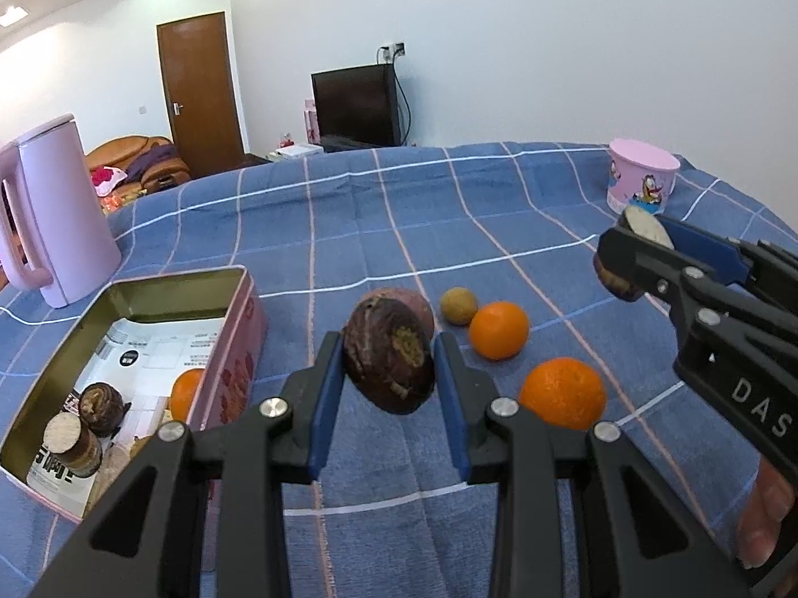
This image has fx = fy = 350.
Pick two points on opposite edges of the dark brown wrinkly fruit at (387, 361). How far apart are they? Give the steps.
Physical span ≈ 4.0 cm
Edges: (373, 296), (399, 413)
Span in pixels = √((399 − 373)² + (413 − 296)²) = 120 px
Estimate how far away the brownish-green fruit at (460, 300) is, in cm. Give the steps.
Physical span ≈ 2.6 cm
Edges: (448, 321), (468, 289)
Span in pixels = √((468 − 448)² + (321 − 289)²) = 38 px
Depth = focal length × physical span ÷ span in pixels = 350 × 2.6 ÷ 38 = 23.9 cm
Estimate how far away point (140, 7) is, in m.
2.392
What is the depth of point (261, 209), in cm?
39.1
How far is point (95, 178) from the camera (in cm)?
232.2
